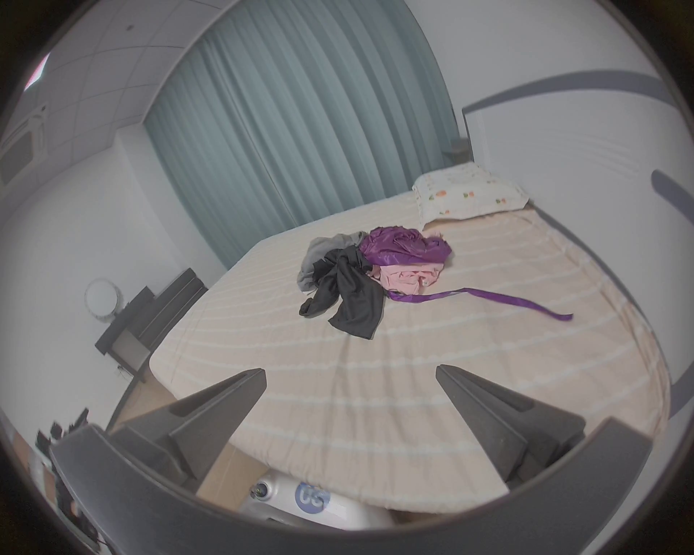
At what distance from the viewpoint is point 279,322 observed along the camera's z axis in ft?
1.904

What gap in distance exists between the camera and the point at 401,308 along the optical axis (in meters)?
0.436

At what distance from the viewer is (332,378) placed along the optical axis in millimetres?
358

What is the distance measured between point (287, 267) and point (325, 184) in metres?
1.035

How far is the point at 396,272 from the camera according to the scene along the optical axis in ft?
1.593

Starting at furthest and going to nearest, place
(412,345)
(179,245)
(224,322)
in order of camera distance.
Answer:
(179,245) > (224,322) > (412,345)

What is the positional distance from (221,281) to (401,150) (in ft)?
5.717

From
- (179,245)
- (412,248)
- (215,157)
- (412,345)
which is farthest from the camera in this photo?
(179,245)

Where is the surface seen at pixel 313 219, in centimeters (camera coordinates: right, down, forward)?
(-33.8, -58.9, 184.7)

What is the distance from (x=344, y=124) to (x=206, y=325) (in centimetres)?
166.9

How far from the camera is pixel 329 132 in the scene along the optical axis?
1.291 meters

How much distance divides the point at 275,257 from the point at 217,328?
56.3 centimetres

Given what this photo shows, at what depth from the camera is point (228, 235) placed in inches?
88.79

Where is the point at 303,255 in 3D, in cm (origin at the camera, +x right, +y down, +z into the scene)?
(-22.7, -11.9, 97.2)

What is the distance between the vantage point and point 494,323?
0.301 meters

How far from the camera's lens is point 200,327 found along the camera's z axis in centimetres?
79.8

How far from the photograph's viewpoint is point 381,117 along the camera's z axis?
3.755 feet

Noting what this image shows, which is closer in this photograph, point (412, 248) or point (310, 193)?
point (412, 248)

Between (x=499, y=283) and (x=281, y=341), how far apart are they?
0.586m

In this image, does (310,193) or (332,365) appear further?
(310,193)

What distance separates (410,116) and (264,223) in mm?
1797

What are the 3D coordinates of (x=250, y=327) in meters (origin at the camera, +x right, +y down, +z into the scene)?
(-0.347, 0.182, 0.622)
